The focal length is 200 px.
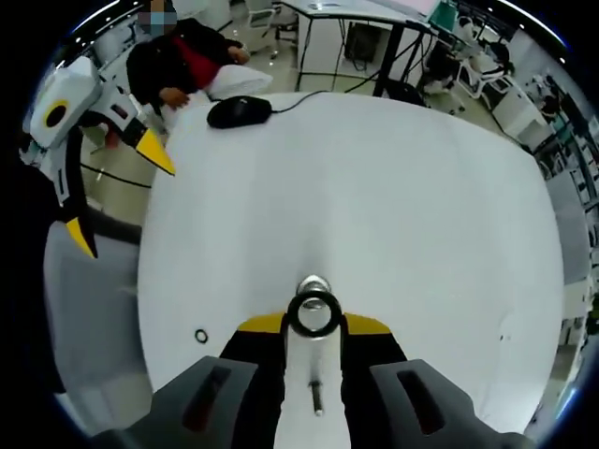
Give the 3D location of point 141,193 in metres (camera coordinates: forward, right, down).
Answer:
(1.088, -1.224, -0.267)

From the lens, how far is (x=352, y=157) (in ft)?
0.855

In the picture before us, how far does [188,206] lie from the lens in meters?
0.237

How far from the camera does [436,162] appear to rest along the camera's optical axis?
0.873 ft

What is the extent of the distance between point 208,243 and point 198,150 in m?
0.157

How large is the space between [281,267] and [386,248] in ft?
0.410

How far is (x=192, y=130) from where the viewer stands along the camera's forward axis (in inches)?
10.99

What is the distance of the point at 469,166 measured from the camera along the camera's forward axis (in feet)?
0.885

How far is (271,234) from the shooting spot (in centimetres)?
22.7

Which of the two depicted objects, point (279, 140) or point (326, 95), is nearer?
point (279, 140)

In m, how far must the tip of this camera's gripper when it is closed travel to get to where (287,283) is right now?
0.089

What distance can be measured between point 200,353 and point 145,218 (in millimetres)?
211

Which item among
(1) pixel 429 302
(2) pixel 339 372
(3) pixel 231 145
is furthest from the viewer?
(3) pixel 231 145

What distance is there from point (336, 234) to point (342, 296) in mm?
72

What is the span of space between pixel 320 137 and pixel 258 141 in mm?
91

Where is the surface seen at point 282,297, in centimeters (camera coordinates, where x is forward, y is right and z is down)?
(20.7, -2.6, 7.5)

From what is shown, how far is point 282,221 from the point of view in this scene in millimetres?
232

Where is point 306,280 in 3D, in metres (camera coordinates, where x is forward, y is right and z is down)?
(0.206, 0.000, 0.054)

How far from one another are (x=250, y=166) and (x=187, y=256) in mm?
146

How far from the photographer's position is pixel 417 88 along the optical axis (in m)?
1.270

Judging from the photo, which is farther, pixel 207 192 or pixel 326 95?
pixel 326 95

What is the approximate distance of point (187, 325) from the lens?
7.56 inches

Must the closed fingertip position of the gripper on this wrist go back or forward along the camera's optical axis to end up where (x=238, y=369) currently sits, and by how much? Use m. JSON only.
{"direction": "back", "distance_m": 0.075}

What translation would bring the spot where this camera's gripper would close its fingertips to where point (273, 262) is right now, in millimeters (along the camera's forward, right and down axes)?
(93, -40, -24)

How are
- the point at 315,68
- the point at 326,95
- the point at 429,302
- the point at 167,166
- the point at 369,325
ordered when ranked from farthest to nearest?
the point at 315,68
the point at 326,95
the point at 429,302
the point at 167,166
the point at 369,325

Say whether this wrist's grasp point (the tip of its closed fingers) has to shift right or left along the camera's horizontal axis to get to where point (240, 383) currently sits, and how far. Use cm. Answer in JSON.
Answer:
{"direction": "left", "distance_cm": 2.4}

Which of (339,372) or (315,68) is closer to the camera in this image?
(339,372)
